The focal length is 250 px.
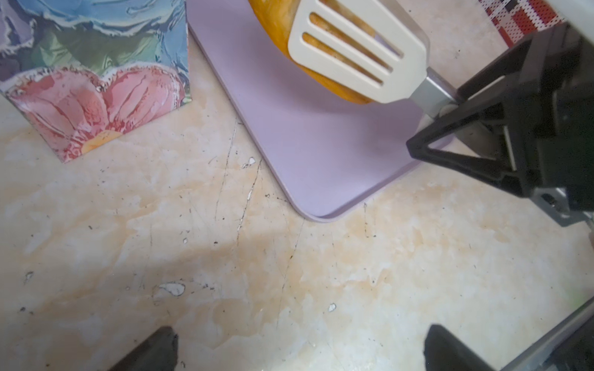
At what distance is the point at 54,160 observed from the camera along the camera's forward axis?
190mm

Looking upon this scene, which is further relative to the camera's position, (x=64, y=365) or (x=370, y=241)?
(x=370, y=241)

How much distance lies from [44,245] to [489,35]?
29.76 inches

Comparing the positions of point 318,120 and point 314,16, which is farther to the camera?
point 318,120

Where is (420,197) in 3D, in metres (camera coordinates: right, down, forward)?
(0.144, 0.013, 0.295)

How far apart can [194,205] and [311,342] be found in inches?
5.47

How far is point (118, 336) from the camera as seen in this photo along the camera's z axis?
6.36 inches

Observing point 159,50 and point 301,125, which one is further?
point 301,125

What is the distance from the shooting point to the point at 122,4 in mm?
143

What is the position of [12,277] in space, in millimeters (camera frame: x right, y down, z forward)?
(-175, 53, 157)

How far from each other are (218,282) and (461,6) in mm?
686

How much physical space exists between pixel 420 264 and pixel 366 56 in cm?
19.9

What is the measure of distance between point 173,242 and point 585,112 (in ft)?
0.789

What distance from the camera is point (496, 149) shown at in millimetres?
162

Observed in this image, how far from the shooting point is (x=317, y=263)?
0.735ft

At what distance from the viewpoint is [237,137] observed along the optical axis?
24.7 cm

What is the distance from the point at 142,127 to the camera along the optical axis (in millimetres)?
220

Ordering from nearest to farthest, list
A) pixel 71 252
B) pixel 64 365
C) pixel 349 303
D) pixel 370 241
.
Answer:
1. pixel 64 365
2. pixel 71 252
3. pixel 349 303
4. pixel 370 241

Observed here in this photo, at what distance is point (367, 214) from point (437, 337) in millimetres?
181

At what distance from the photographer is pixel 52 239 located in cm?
17.1

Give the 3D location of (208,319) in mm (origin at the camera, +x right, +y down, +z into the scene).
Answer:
(-63, 90, 181)

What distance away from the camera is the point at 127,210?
192mm

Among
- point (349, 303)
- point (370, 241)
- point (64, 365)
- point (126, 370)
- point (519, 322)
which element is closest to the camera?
point (126, 370)
